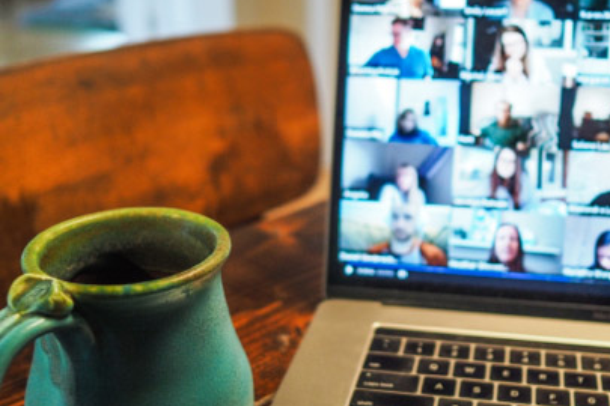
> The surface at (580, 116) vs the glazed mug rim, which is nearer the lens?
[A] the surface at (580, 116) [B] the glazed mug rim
B
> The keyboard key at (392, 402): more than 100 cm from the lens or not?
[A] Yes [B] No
B
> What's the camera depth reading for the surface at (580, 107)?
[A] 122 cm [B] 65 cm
B
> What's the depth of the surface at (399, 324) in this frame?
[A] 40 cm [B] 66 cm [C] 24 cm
B
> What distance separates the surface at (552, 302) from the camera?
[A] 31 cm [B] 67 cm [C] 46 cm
B
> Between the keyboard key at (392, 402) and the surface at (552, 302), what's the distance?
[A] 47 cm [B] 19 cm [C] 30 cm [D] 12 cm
D
